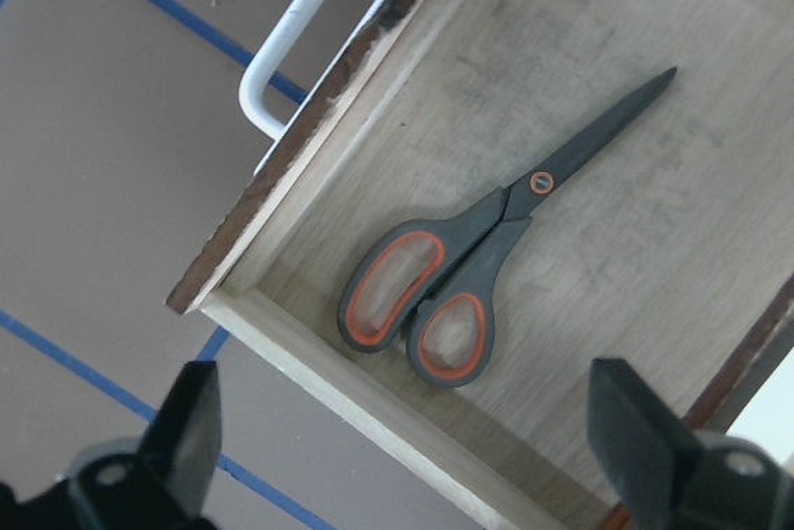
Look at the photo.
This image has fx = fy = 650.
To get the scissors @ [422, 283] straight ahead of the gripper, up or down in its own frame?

down

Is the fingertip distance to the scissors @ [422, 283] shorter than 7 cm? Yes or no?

no

